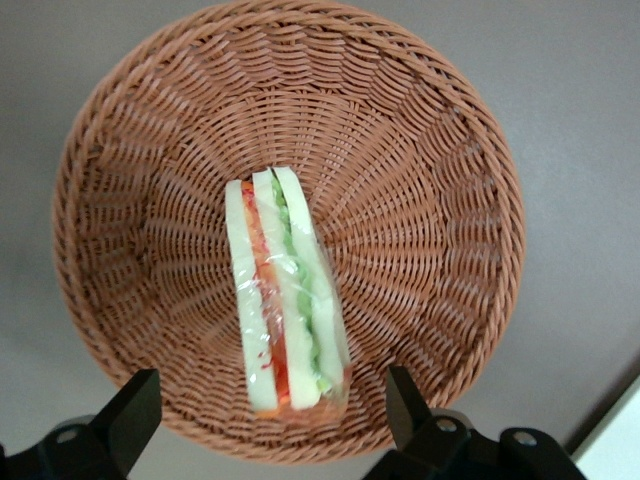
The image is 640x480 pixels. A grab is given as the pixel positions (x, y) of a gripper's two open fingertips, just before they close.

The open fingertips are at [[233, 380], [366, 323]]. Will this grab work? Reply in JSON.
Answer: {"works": true}

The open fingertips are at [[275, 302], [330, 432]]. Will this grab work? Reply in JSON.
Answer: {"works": false, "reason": "slips"}

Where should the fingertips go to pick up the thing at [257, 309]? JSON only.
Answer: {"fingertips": [[228, 357], [368, 324]]}

